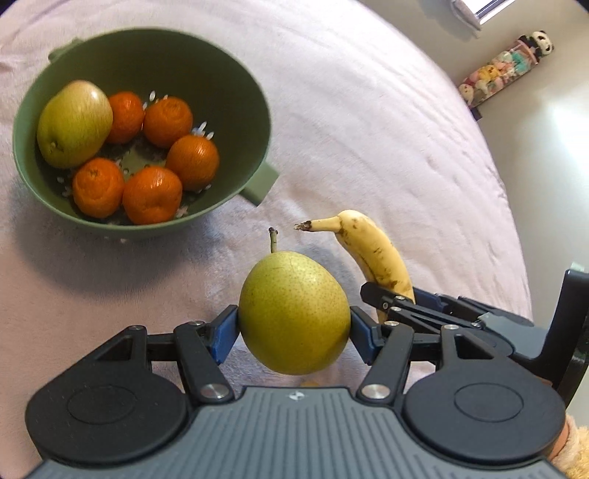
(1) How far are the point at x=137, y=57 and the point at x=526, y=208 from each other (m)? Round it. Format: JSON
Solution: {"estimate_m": 2.09}
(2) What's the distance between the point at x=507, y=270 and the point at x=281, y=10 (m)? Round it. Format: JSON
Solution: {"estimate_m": 0.88}
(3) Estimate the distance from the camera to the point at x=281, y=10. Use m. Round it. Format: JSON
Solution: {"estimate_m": 0.47}
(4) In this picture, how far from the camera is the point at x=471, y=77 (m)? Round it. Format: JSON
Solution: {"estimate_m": 1.68}
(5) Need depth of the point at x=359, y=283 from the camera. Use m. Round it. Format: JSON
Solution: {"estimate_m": 0.29}
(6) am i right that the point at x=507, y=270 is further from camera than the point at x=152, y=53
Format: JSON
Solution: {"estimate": true}
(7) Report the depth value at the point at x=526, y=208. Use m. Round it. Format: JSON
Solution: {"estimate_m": 1.37}
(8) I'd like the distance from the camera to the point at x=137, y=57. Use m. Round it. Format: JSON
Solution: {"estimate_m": 0.18}
